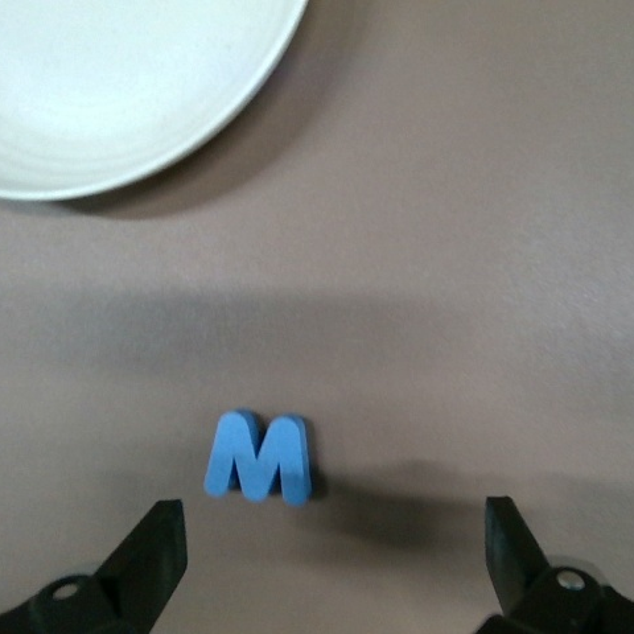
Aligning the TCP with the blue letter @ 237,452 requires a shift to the left.
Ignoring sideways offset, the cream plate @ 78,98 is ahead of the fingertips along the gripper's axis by 4.9 centimeters.
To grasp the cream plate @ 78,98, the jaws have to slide left.
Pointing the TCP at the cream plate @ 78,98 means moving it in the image up.
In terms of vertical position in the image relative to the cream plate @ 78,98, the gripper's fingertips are further down.
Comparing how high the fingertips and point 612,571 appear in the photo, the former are higher.
